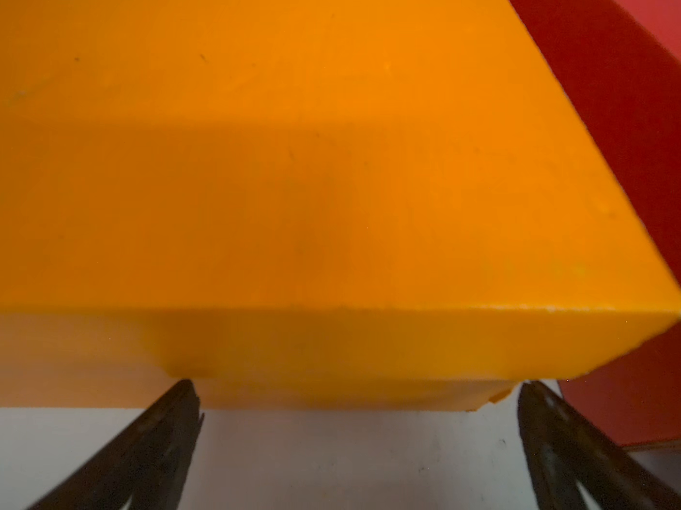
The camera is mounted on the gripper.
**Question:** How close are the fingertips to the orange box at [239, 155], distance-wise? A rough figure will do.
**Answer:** 0.07 meters

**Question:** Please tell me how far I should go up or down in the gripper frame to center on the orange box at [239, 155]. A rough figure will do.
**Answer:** up by 0.06 meters

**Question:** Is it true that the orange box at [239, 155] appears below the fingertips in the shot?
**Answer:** no

